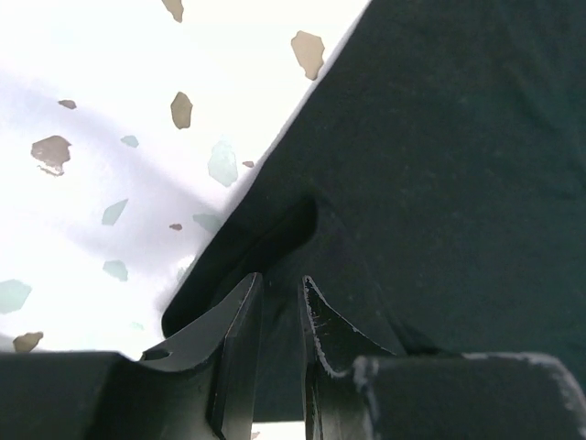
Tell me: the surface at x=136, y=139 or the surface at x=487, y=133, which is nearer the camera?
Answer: the surface at x=136, y=139
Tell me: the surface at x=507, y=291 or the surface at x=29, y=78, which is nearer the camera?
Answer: the surface at x=29, y=78
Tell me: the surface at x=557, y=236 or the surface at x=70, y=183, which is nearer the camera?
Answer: the surface at x=70, y=183
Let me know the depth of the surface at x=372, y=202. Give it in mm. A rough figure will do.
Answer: approx. 186 mm
